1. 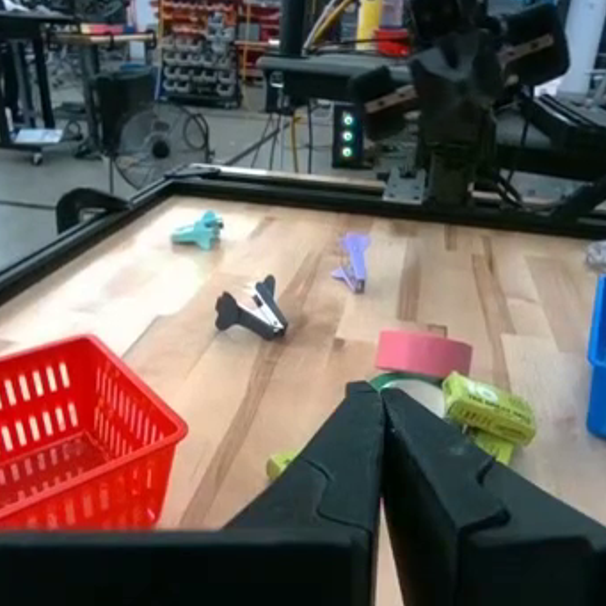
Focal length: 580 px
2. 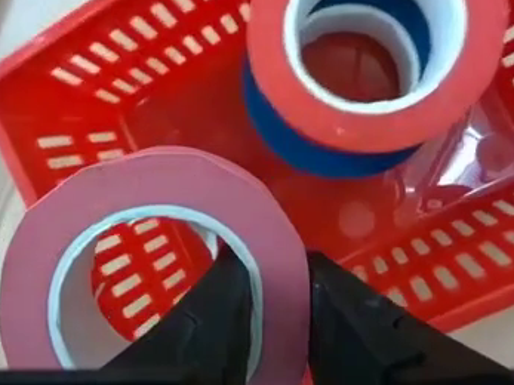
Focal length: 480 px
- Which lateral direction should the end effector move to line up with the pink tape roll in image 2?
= left
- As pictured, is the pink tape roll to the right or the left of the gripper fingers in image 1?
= right
